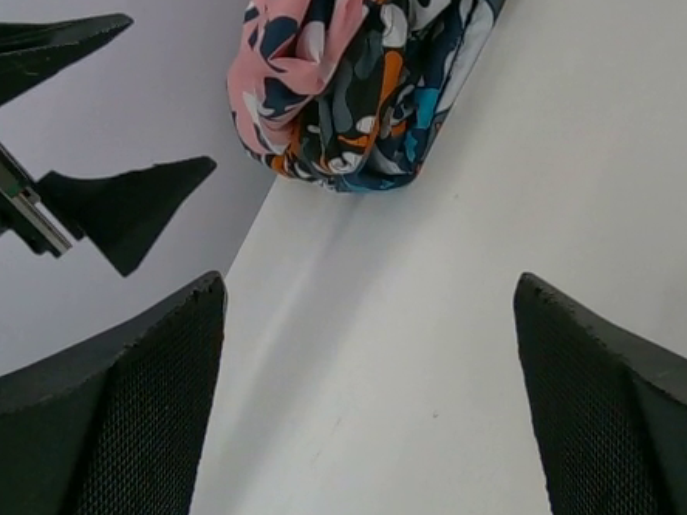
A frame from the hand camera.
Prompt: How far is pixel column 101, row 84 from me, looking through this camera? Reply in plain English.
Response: Seen from the camera, pixel column 101, row 84 lies at a depth of 0.60 m.

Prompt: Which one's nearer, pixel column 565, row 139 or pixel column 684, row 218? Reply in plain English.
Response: Of pixel column 565, row 139 and pixel column 684, row 218, the camera is closer to pixel column 684, row 218.

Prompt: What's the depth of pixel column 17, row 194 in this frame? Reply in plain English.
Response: The range from the camera to pixel column 17, row 194 is 0.29 m.

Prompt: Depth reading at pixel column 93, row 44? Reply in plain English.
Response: Seen from the camera, pixel column 93, row 44 lies at a depth of 0.28 m.

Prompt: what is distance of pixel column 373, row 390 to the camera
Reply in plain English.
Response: The picture puts pixel column 373, row 390 at a depth of 0.35 m.

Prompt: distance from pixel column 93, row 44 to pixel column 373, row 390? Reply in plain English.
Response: The distance of pixel column 93, row 44 from pixel column 373, row 390 is about 0.23 m.

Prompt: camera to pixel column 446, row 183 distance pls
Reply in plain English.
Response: The z-distance from the camera to pixel column 446, row 183 is 0.37 m.

